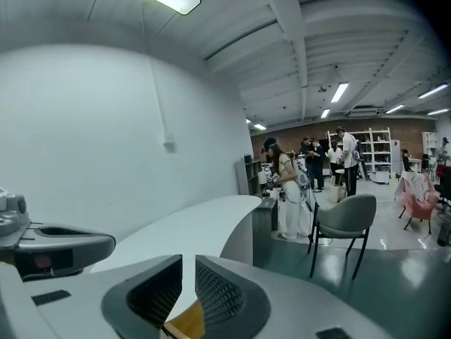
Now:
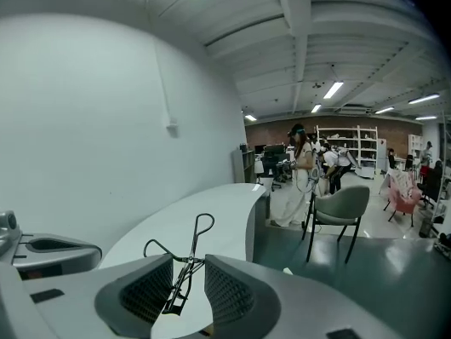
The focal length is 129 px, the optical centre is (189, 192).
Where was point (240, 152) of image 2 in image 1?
[243, 163]
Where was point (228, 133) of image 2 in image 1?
[230, 145]
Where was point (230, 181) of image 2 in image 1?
[233, 193]
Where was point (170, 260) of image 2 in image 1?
on the gripper
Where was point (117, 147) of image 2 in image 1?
[116, 164]
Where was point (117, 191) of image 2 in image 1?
[115, 202]
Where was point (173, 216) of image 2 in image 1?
[165, 227]
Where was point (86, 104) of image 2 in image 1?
[88, 127]
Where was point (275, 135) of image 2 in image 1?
[286, 144]
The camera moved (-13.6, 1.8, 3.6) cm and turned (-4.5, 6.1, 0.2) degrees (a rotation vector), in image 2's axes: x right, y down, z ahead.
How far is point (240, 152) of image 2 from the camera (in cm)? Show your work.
Same point in image 1: (243, 163)
Lens distortion: small
Corrected for the turn = (243, 163) rotated by (4.5, -6.1, -0.2) degrees = (228, 153)
Shift in x = 228 - 240 = -12 px
Pixels from centre = 228 - 189 = 39 px
Depth = (focal length × move right - pixels from centre × move ahead) / shift = (129 × (-13.6) - 39 × 3.6) / (-12) = (-1754.4 - 140.4) / (-12) = -1894.8 / (-12) = 157.9 cm
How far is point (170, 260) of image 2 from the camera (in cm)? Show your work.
Same point in image 1: it moves with the camera, so can't triangulate
Depth by eye ≈ 10.2 cm
